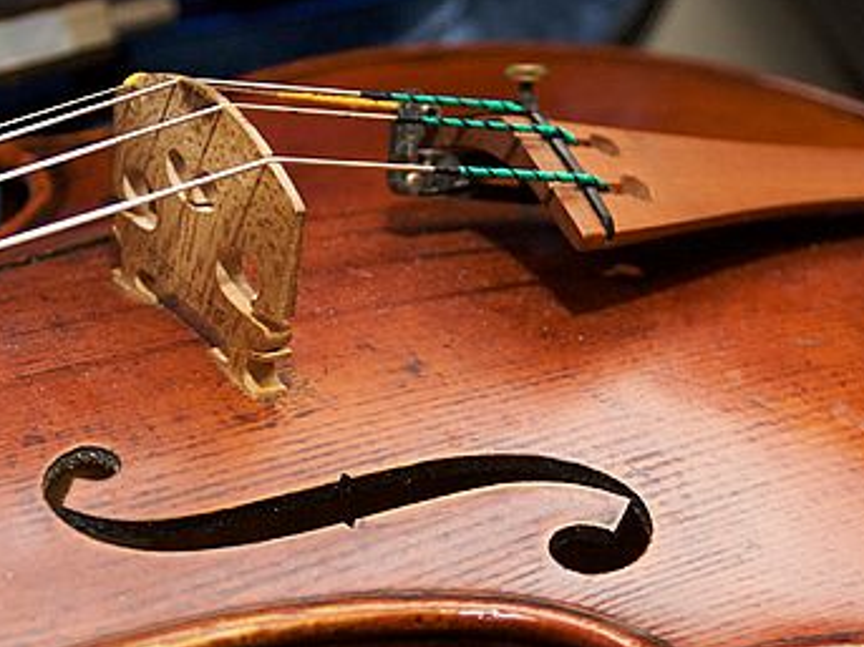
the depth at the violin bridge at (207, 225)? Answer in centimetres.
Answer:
Somewhere near 35.6 centimetres.
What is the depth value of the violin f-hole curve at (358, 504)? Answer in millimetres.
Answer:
It's about 344 millimetres away.
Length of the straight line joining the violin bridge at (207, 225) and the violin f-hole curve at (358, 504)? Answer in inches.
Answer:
It's about 1.5 inches.
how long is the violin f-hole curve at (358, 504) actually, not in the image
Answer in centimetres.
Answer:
I'd say 6.4 centimetres.
